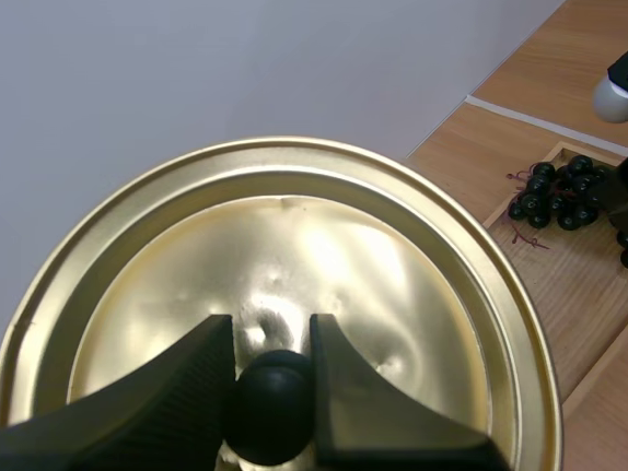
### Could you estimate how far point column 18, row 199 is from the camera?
289 mm

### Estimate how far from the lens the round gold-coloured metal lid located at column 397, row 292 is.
144 mm

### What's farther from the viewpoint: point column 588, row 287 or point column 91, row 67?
Point column 588, row 287

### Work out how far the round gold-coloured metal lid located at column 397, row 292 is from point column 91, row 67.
254 mm

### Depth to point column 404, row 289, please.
144 mm

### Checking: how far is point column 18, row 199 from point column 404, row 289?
277 mm

